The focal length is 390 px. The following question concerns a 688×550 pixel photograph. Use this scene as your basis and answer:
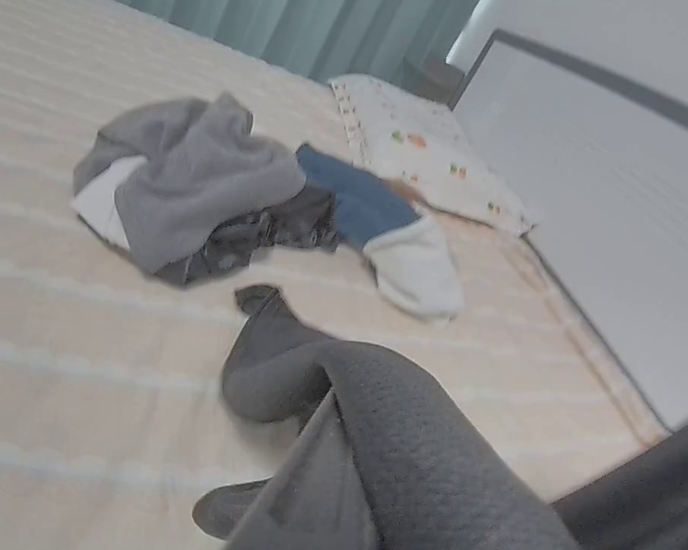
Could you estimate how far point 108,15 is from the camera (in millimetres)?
812

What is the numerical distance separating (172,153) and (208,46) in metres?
0.835

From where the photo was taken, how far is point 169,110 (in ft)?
1.379

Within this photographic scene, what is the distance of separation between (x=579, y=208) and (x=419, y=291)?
0.488 metres

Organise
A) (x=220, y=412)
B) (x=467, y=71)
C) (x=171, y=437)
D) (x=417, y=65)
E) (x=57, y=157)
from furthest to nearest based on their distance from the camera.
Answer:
(x=417, y=65), (x=467, y=71), (x=57, y=157), (x=220, y=412), (x=171, y=437)

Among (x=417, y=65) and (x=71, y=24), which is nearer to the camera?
(x=71, y=24)

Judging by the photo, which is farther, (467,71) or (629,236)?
(467,71)

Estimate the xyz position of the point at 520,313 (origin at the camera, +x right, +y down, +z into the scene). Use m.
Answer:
(0.300, 0.075, 0.651)

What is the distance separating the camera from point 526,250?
815mm

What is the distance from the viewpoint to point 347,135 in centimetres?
90.9

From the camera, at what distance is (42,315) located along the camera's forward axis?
0.936 feet

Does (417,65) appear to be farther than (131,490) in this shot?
Yes

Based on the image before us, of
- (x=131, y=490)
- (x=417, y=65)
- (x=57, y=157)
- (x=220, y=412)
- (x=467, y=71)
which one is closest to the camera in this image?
(x=131, y=490)

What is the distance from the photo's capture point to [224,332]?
14.62 inches

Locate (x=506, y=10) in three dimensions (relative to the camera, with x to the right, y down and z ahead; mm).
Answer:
(582, -926, 1118)

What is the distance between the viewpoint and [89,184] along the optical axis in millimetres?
378

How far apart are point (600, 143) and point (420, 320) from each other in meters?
0.576

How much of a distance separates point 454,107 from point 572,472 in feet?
3.924

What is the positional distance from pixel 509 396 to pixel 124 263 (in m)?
0.461

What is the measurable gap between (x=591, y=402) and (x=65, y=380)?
2.103ft

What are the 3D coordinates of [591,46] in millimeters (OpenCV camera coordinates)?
(621, -542, 751)

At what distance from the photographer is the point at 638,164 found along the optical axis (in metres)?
0.608

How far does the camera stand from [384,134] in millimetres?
794
